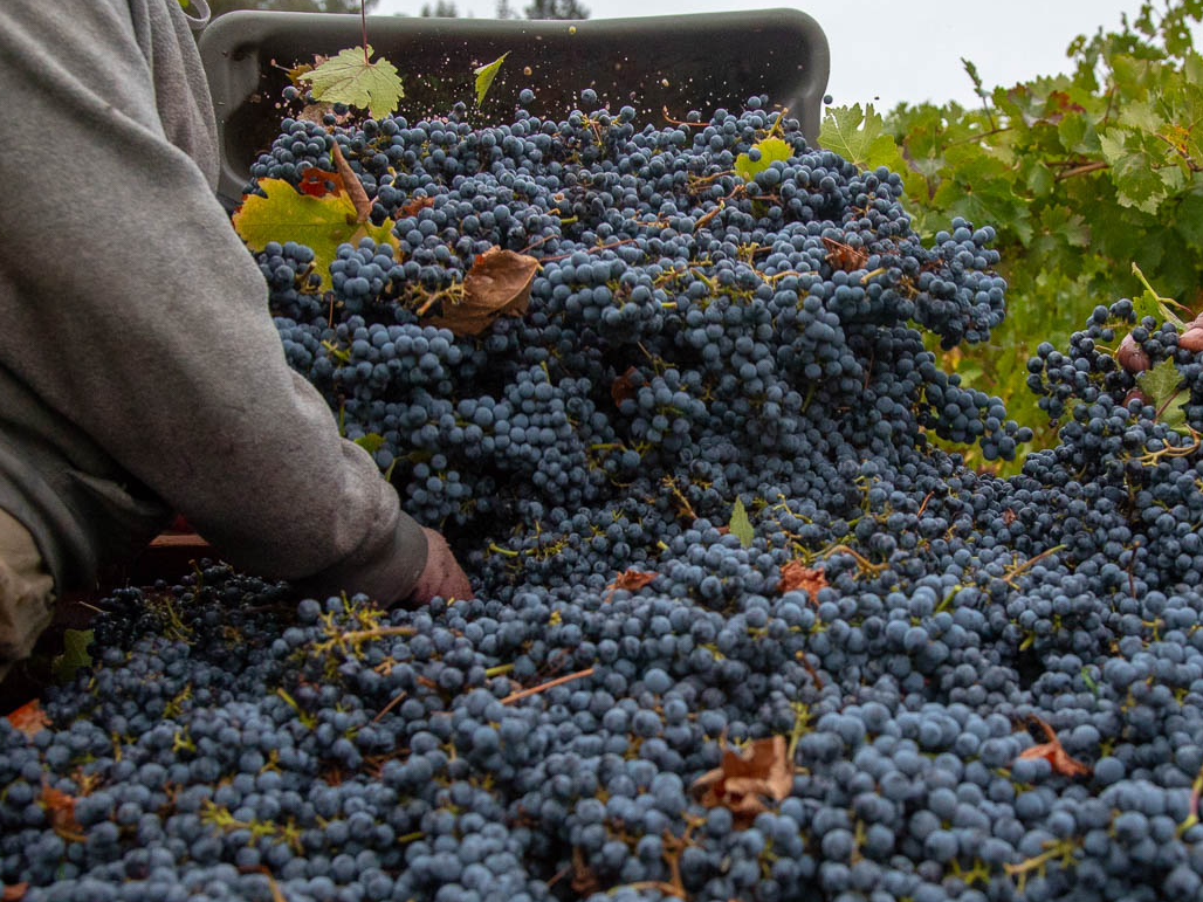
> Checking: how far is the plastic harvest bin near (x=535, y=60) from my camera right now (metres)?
~1.99 m.
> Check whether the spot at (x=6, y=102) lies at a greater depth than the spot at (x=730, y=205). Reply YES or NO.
NO.
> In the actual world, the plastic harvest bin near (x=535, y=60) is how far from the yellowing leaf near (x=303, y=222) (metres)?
~0.72 m.
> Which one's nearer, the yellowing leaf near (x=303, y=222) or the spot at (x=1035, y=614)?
The spot at (x=1035, y=614).
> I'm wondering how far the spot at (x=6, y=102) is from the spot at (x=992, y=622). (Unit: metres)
~0.91 m.
